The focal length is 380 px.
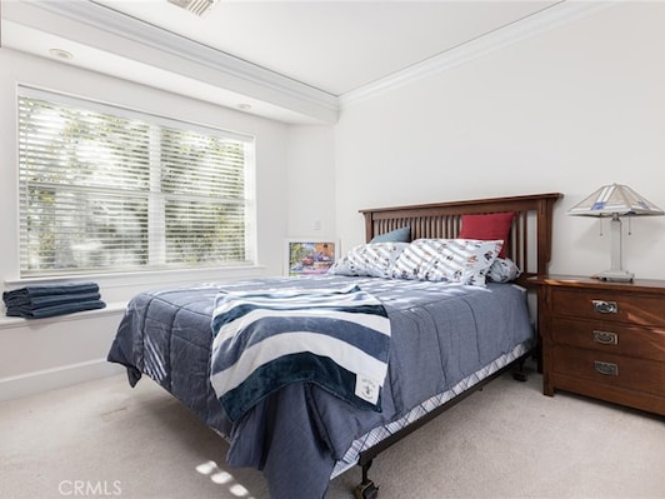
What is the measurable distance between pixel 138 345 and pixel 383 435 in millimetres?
1452

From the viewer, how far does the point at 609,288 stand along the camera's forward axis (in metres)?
2.05

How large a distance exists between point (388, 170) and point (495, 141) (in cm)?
110

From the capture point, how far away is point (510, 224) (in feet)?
9.27

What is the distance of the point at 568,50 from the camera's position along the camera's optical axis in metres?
2.63

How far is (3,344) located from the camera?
2.57 metres

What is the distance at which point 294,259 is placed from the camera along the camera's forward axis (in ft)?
14.3

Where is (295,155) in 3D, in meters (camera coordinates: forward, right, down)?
(4.45, -0.42, -1.08)

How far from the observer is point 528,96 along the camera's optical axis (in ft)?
9.29

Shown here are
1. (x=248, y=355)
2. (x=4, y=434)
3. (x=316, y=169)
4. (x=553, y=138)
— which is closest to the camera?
(x=248, y=355)

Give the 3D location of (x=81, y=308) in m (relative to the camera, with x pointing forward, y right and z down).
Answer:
(2.88, -1.83, 0.43)

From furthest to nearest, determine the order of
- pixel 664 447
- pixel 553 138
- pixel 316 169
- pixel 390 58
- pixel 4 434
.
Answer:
1. pixel 316 169
2. pixel 390 58
3. pixel 553 138
4. pixel 4 434
5. pixel 664 447

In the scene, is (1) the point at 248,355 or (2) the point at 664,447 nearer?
(1) the point at 248,355

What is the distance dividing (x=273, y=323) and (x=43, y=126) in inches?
109

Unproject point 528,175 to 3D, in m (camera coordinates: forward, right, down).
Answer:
(2.84, 1.48, -0.56)

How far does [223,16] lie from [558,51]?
241 centimetres

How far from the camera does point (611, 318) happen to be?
2061 mm

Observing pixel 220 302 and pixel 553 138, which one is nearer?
pixel 220 302

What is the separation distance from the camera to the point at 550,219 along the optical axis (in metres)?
2.67

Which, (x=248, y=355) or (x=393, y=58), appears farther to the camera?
(x=393, y=58)

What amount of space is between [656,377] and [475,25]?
2605 mm

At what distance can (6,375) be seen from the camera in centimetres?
257

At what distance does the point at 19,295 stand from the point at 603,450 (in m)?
3.56
